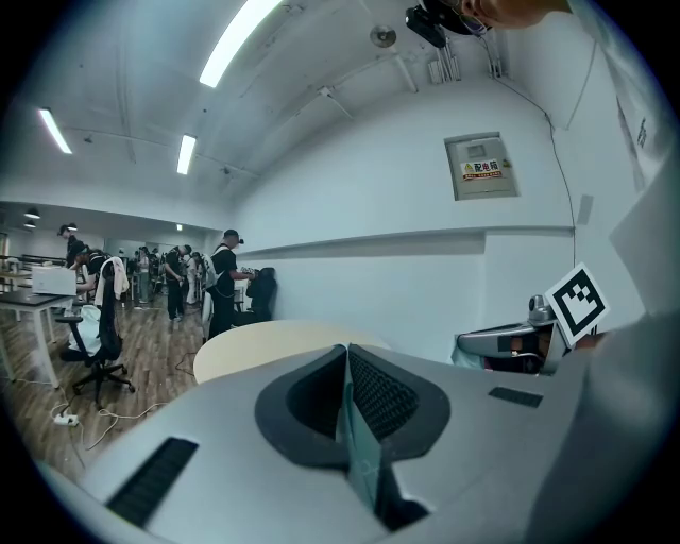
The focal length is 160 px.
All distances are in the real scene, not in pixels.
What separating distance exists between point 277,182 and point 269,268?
1.39 m

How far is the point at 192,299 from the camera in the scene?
3462 millimetres

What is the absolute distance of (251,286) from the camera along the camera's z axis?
2330mm

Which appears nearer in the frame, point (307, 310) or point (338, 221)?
point (338, 221)

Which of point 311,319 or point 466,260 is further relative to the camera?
point 311,319

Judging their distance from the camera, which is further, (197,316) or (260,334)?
(197,316)

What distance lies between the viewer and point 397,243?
50.43 inches

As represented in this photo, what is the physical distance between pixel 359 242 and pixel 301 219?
812 mm

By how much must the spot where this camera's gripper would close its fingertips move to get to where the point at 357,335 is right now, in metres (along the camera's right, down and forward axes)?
(0.096, 0.361, 0.859)

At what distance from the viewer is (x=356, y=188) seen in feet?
4.60

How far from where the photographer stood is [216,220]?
338.1 cm

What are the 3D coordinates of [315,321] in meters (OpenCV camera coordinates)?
(-0.203, 0.402, 1.208)

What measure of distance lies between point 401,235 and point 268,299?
1.96 metres

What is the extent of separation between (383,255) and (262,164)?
2761 mm

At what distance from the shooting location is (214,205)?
3267mm

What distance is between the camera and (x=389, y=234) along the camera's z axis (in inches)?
47.67

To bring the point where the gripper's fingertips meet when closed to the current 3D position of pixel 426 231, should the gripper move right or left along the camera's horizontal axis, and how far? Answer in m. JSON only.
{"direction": "right", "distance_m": 0.597}

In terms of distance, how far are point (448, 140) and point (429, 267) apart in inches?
41.18

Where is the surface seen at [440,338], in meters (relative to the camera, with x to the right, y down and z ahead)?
(0.739, 0.511, 1.031)

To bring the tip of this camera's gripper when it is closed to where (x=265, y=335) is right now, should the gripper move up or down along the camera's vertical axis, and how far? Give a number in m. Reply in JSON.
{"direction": "down", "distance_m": 0.332}

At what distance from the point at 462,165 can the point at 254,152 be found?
2856mm

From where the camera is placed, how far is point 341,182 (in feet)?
4.97

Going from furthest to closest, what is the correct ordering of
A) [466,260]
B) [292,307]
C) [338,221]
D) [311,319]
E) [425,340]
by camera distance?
1. [292,307]
2. [311,319]
3. [338,221]
4. [425,340]
5. [466,260]

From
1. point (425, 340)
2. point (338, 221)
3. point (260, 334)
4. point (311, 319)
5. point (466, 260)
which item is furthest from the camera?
point (311, 319)

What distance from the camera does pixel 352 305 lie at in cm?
151.1

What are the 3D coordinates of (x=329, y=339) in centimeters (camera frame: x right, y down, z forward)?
(-6.5, 40.4, 88.5)

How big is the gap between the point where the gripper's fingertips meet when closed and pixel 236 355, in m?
0.74
